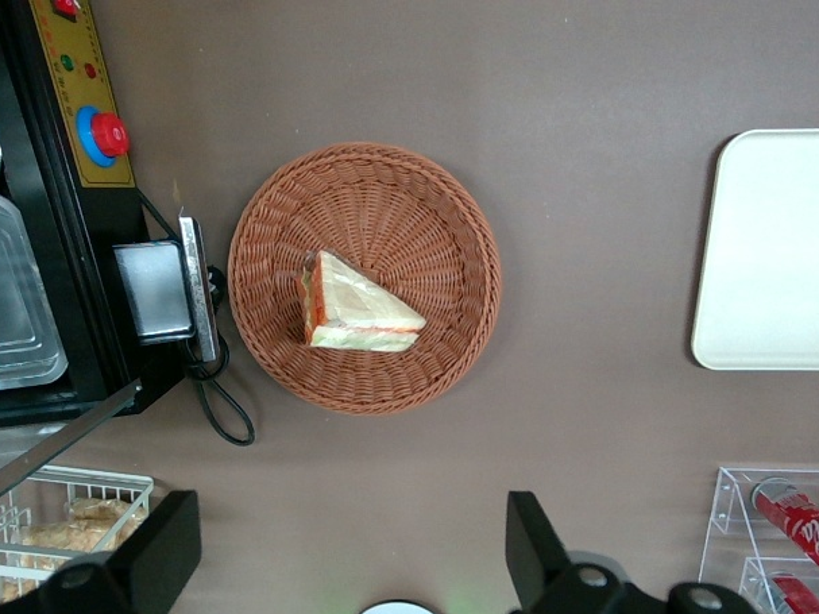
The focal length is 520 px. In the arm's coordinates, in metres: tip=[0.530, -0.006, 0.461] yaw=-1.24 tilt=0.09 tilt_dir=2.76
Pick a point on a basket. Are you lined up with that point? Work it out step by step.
Basket: at (447, 203)
Where the gripper would land: (406, 286)
Offset right in the image ≈ 0.045 m
Offset up in the image ≈ 0.090 m
Image right, in the arm's axes = (cos(yaw), sin(yaw)) = (cos(-1.24), sin(-1.24)) = (0.325, -0.946)
Image up, in the arm's axes = (-sin(yaw), cos(yaw)) = (0.946, 0.325)
Move = offset right × image right + offset up × image up = 0.045 × (0.325, -0.946) + 0.090 × (0.946, 0.325) = (0.100, -0.013) m
Goal = tip + move = (0.530, -0.006) + (0.100, -0.013) = (0.630, -0.019) m
Distance to move = √(0.100² + (-0.013)²) = 0.101 m
Lined up (within 0.02 m)? 0.101 ≥ 0.02, so no
